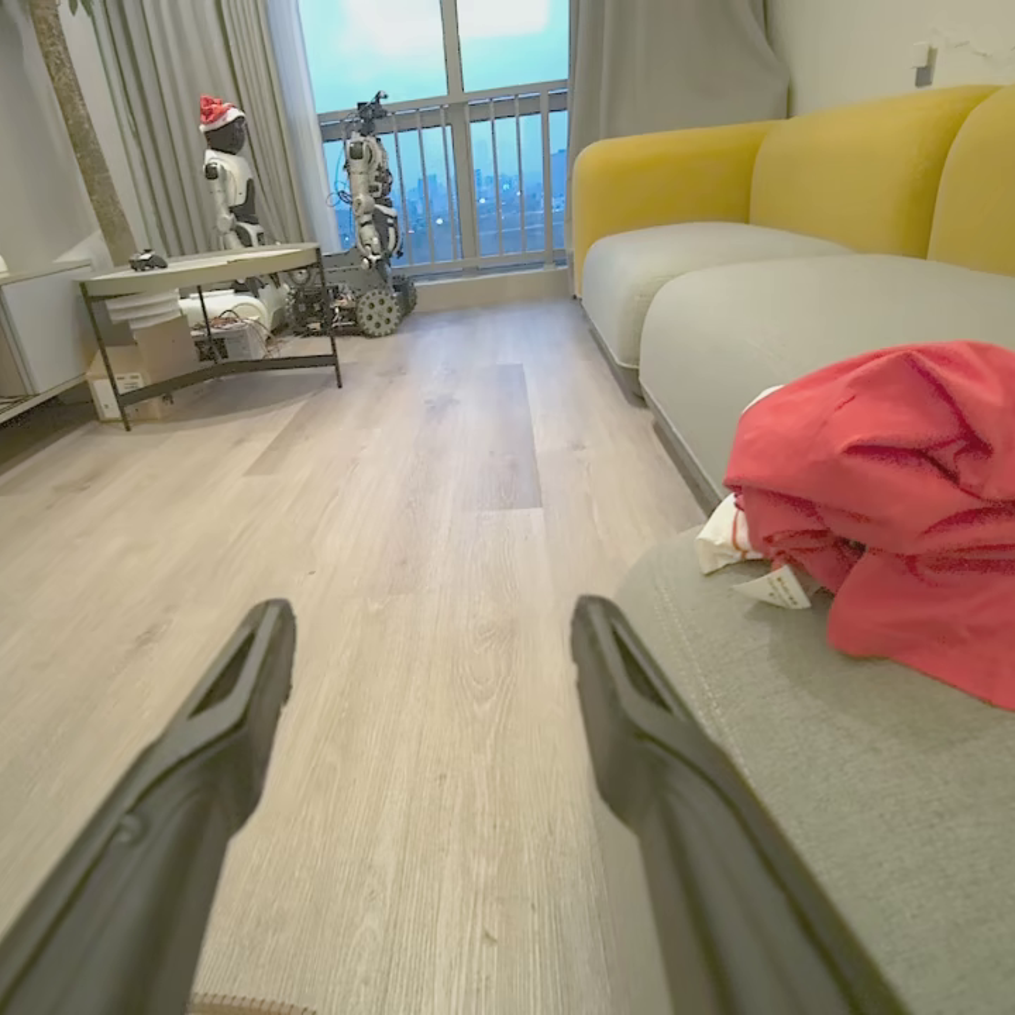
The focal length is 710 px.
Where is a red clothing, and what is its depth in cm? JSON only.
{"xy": [926, 463], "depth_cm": 32.7}
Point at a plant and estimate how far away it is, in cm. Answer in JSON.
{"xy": [62, 82], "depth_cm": 253.8}
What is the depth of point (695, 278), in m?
1.501
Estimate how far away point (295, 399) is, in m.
2.375
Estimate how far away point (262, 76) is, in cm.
328.4
